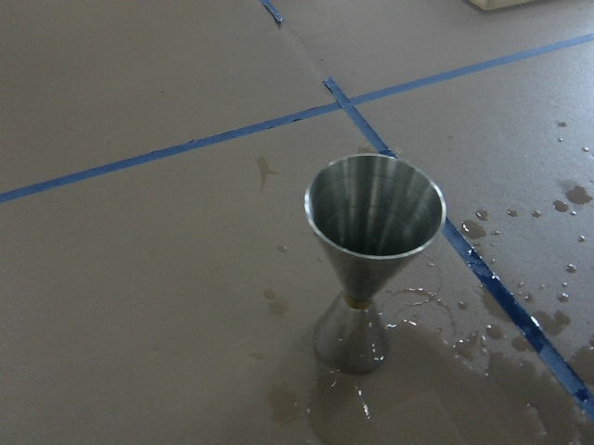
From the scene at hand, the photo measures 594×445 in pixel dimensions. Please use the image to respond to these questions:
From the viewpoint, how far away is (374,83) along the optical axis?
15.32 inches

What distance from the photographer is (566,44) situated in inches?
16.68

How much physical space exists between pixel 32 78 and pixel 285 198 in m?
0.293

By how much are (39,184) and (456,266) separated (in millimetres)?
302

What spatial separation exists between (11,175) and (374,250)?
0.963 feet

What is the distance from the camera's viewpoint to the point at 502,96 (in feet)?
1.221

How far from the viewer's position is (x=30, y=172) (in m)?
0.331

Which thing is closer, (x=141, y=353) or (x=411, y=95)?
(x=141, y=353)

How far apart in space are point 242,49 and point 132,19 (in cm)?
14.6

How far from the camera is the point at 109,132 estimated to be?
1.174ft

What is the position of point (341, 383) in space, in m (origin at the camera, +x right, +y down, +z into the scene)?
(0.023, 0.083, 0.225)

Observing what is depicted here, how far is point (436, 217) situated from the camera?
0.508ft

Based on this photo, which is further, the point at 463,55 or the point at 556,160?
the point at 463,55

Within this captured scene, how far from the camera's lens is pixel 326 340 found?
0.238 m

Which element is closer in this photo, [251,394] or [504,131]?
[251,394]

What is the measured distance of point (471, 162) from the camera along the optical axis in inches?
12.72

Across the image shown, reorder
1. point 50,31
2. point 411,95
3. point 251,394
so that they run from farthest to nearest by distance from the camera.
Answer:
point 50,31, point 411,95, point 251,394

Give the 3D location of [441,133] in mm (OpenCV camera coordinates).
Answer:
(115, -73, 344)

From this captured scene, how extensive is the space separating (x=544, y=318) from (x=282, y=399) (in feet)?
0.503

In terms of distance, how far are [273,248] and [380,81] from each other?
20.6 cm

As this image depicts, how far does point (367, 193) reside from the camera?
0.563ft

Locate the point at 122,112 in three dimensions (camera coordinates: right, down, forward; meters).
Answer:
(-0.152, -0.097, 0.373)

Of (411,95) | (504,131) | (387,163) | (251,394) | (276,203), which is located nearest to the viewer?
(387,163)
